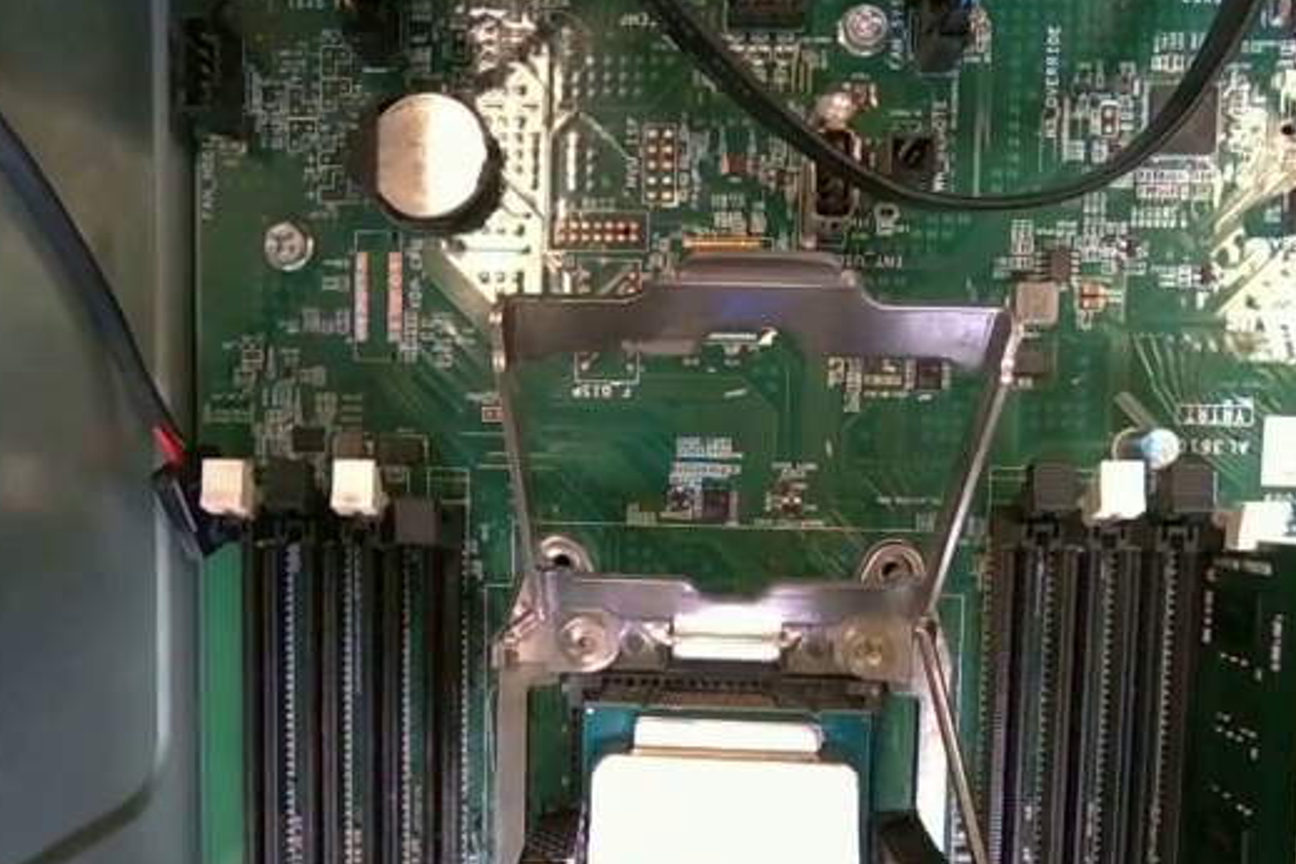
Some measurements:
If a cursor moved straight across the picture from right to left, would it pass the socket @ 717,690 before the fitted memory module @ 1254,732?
no
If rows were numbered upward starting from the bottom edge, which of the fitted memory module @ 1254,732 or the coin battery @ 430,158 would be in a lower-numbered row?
the fitted memory module
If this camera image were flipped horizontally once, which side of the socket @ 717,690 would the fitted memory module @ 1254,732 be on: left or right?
left
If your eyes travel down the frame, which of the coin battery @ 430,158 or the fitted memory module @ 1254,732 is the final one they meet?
the fitted memory module
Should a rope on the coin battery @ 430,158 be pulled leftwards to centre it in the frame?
no
